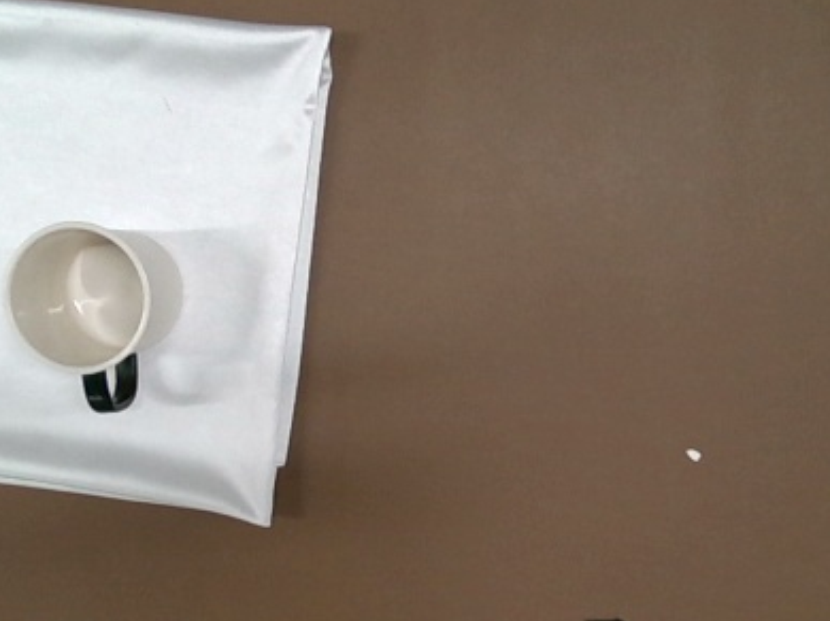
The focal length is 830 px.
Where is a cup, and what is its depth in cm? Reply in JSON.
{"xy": [92, 294], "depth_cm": 59.2}
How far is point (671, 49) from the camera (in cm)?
55.6
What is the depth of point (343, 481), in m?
0.60
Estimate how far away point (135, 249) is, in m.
0.54
